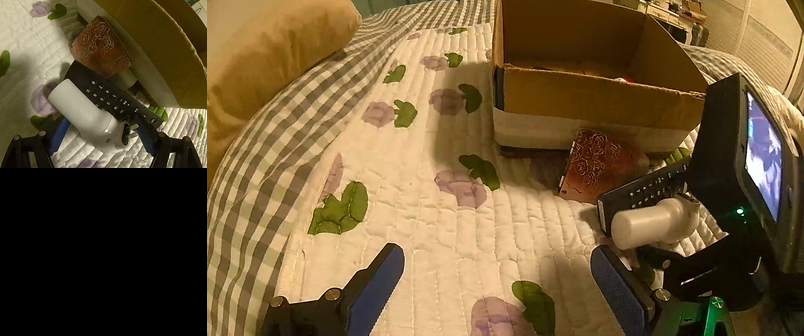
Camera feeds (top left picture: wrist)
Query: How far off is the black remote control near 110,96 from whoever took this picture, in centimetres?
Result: Roughly 10.9 centimetres
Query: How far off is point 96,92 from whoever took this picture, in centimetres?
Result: Roughly 10.9 centimetres
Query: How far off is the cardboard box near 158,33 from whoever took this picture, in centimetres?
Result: Roughly 6.0 centimetres
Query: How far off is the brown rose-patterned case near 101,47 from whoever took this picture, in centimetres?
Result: Roughly 10.4 centimetres
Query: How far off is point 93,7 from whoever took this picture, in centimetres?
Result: Roughly 9.0 centimetres
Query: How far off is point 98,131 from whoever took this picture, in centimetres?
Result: Roughly 8.2 centimetres
